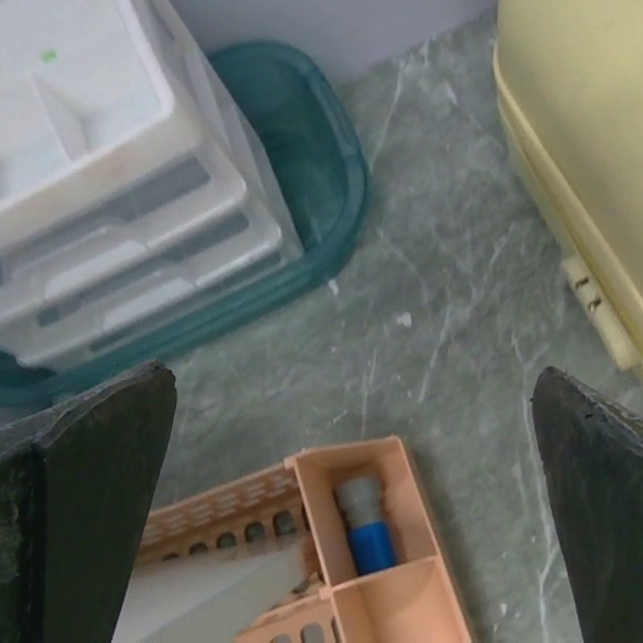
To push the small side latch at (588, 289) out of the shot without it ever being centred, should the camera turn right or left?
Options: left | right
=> left
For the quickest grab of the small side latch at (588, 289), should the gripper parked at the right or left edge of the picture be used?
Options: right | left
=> right
